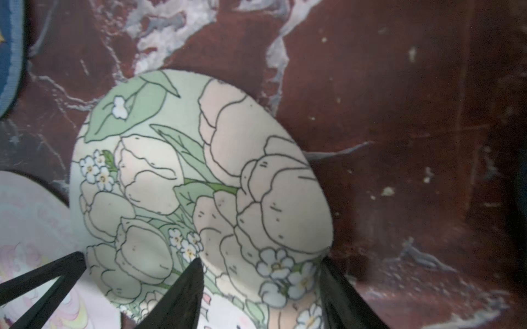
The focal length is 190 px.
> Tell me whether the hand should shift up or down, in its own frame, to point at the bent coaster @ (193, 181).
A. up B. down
A
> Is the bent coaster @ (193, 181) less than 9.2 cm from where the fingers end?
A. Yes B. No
A
